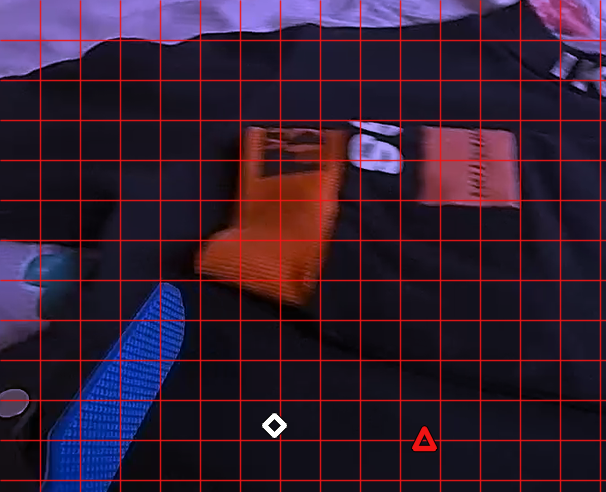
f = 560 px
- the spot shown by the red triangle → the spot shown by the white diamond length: 2.0 in
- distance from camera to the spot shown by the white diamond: 7.5 in
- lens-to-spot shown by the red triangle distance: 7.1 in
